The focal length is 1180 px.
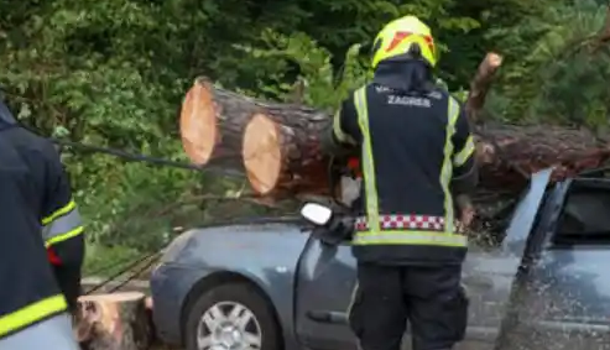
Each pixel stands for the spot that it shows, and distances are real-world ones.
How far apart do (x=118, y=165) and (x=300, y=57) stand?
8.54 ft

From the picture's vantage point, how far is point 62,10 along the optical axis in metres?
14.9

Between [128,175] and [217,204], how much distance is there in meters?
3.63

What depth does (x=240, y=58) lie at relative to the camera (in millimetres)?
18805

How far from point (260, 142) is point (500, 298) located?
4.88 ft

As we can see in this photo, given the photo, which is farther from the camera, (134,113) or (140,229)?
(134,113)

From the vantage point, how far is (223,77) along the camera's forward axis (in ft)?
59.1

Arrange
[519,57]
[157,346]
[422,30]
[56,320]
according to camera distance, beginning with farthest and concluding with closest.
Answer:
1. [519,57]
2. [157,346]
3. [422,30]
4. [56,320]

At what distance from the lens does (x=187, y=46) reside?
18058mm

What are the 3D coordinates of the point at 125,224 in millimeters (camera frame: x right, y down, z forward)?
(-1197, 330, 8102)

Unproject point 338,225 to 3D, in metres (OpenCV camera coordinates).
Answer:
(0.16, 0.25, 5.81)

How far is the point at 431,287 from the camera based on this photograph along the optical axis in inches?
200

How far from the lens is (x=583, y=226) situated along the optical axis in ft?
20.9

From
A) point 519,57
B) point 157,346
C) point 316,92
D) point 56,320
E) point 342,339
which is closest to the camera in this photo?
point 56,320

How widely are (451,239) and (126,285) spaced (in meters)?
3.79

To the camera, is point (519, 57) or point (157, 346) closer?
point (157, 346)

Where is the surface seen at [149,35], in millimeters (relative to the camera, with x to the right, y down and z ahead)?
(-2148, -1940, 16571)

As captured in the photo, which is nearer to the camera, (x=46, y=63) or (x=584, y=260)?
(x=584, y=260)

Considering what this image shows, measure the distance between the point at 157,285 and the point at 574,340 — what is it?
247 cm

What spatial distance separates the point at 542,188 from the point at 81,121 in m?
8.96

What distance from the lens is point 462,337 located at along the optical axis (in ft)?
17.1

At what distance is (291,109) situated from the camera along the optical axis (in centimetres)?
635

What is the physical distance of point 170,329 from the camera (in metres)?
7.00
